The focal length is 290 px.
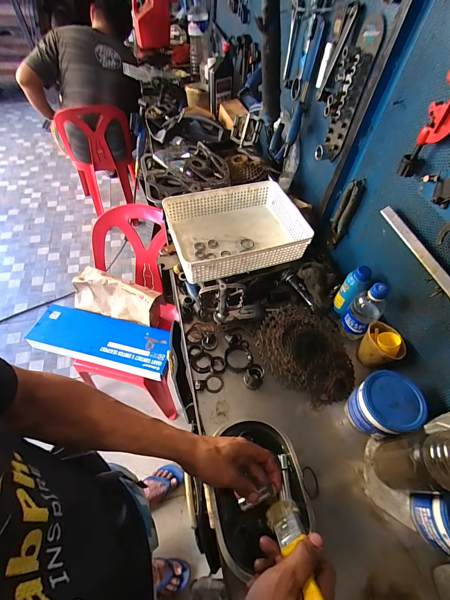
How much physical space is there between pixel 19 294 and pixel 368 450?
188.6 cm

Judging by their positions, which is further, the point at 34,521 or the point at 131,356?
the point at 131,356

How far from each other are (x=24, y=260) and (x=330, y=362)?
1.956 m

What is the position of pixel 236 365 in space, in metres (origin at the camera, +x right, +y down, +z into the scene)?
(0.024, 0.139, 0.609)

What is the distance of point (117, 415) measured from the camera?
1.298ft

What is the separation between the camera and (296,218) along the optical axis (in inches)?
29.70

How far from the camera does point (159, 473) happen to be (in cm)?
117.2

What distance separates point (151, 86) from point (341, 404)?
4.860ft

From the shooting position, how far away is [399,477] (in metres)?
0.450

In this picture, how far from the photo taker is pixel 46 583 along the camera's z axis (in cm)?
22.6

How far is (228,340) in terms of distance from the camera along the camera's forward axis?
63.8 centimetres

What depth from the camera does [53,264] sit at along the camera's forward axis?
71.03 inches

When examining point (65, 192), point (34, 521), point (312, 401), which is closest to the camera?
point (34, 521)

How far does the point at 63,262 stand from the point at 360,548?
1.959 meters

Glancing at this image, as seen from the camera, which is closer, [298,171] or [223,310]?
[223,310]

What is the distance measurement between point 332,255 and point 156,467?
1086mm

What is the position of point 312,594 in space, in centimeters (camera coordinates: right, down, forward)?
(9.0, 30.2, 29.3)

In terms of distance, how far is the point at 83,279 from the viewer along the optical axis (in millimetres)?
1033

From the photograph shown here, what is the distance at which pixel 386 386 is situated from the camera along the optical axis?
507 millimetres

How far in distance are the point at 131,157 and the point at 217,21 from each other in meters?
0.924

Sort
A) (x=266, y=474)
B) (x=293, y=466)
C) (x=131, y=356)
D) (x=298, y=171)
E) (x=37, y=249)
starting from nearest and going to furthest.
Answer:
(x=266, y=474) → (x=293, y=466) → (x=298, y=171) → (x=131, y=356) → (x=37, y=249)

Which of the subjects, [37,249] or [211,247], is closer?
[211,247]

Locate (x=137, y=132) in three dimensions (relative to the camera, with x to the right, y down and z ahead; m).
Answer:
(-0.371, -0.714, 1.215)
